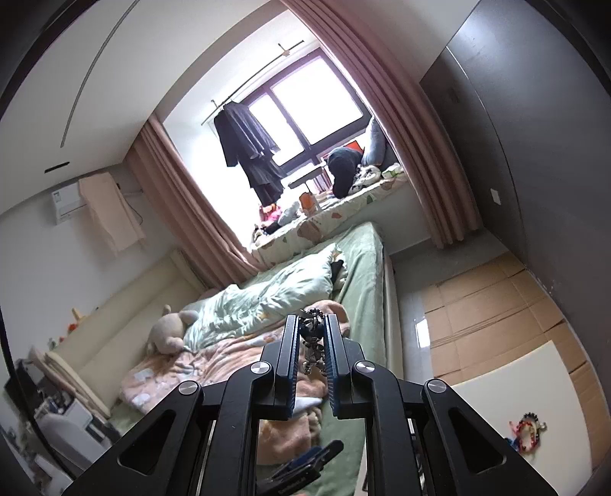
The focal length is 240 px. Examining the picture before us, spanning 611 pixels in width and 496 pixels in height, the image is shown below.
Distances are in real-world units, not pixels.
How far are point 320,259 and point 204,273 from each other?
1.628 m

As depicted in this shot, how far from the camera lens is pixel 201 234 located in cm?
204.5

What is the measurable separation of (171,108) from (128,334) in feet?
7.088

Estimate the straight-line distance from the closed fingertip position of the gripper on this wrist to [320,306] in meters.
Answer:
0.731

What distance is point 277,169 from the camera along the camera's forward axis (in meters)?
2.357

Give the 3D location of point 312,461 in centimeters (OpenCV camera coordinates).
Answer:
(0.4, 22.8, 19.9)

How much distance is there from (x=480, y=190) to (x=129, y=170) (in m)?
3.464

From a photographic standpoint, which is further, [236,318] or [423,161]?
[423,161]

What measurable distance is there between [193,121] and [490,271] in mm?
3125

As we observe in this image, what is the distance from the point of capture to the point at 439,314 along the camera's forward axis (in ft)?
3.704

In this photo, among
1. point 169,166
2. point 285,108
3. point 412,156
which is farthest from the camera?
point 285,108

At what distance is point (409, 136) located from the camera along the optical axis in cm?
126.9

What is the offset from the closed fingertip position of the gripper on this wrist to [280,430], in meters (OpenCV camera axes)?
(-0.065, 0.343, 0.305)

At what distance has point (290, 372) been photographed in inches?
3.11

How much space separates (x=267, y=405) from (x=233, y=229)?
7.378 ft

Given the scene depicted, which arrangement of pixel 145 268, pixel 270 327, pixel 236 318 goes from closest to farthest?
pixel 270 327 → pixel 236 318 → pixel 145 268

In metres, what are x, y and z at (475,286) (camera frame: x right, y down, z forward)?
(0.953, 0.135, 1.100)

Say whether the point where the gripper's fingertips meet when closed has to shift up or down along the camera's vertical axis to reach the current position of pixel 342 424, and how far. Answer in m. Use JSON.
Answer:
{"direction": "down", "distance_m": 0.335}

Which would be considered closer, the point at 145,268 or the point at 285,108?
the point at 145,268

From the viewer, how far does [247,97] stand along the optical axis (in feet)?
7.566

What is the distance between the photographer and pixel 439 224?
58.00 inches

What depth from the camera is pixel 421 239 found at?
1716 millimetres

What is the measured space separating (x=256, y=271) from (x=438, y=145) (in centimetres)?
181.4

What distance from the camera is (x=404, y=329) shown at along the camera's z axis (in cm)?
121.3

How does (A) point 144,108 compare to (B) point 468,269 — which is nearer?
(B) point 468,269

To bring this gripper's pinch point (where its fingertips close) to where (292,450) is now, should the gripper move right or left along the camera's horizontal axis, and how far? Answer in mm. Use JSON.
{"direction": "left", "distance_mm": 38}

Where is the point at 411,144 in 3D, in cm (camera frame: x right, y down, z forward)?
(66.1, -76.9, 127.8)
